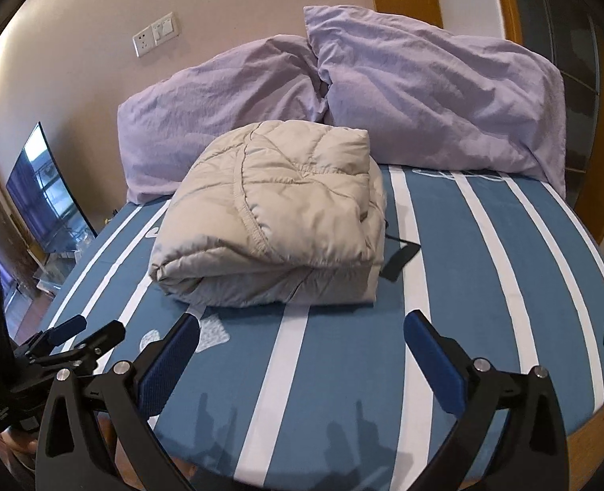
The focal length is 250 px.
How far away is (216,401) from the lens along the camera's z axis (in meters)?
0.199

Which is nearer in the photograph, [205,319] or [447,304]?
[447,304]

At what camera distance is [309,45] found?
16.24 inches

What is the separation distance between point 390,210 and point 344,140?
0.141 meters

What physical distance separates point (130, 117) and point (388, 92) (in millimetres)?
672

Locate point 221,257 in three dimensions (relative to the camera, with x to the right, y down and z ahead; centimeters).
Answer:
(-7.3, 1.1, 21.6)

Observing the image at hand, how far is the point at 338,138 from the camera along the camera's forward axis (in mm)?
284

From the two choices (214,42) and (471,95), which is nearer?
(471,95)

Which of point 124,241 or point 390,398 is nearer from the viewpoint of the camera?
point 390,398

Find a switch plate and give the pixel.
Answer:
(157, 34)

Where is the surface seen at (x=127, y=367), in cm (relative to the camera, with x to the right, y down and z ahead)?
(-6.1, 4.2, 6.1)

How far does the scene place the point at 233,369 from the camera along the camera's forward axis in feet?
0.737

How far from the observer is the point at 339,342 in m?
0.231

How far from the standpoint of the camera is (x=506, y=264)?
0.245 metres

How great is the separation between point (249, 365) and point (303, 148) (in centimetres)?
25.2

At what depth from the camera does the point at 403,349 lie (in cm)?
20.9

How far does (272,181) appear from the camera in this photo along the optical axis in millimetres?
247

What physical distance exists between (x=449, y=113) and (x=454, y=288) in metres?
0.343

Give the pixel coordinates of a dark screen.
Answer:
(49, 192)
